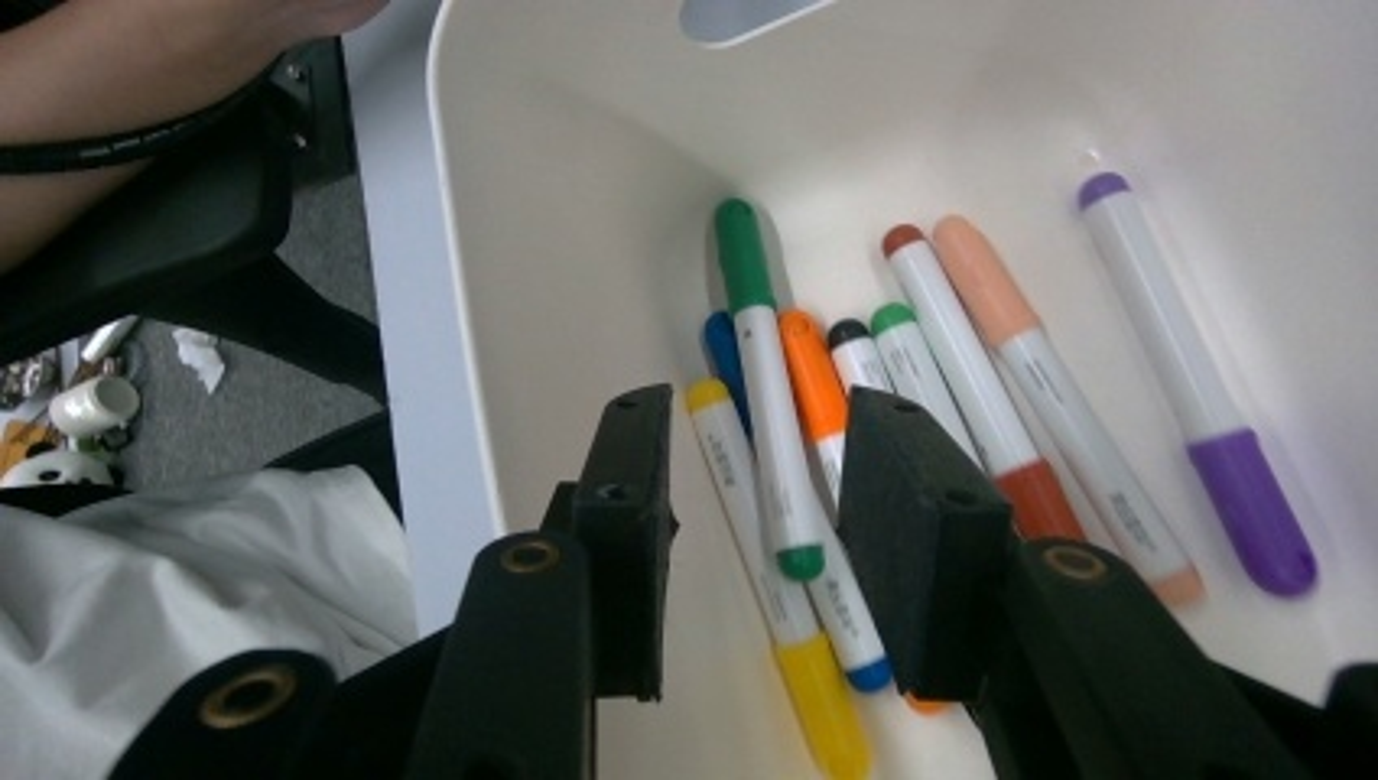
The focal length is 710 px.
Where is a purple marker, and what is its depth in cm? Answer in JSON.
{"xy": [1194, 417], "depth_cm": 20.4}
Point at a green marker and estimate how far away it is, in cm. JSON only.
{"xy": [758, 375], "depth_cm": 23.7}
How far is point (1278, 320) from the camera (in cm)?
20.3
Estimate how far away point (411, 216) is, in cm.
31.9
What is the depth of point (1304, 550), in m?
0.19
